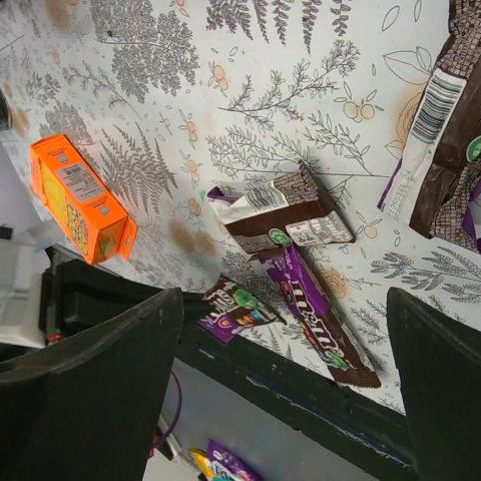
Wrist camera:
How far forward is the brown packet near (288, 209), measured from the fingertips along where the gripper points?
0.108m

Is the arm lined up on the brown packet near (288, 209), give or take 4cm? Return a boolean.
False

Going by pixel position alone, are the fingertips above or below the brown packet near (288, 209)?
Below

